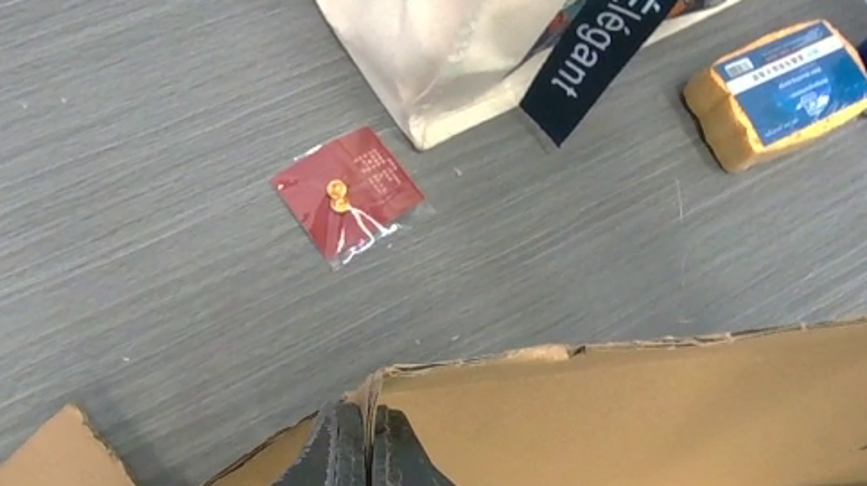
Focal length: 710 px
Teleop here, how wide is the yellow sponge so I can set the jaws? [centimeters] No need to be exact. Answer: 7
What would the yellow sponge measure tip to tip? [centimeters] No need to be exact. Answer: 12
